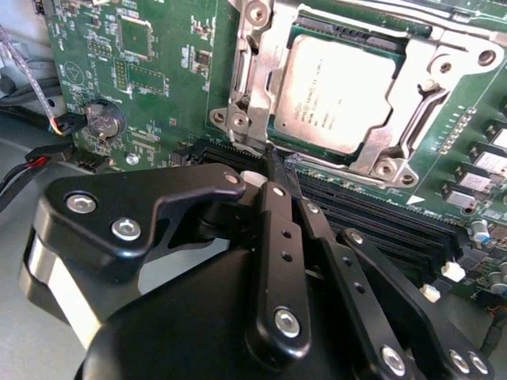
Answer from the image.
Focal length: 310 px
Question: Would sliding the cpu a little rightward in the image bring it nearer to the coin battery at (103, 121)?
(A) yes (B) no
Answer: B

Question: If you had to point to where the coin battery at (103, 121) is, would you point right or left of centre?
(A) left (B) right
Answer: A

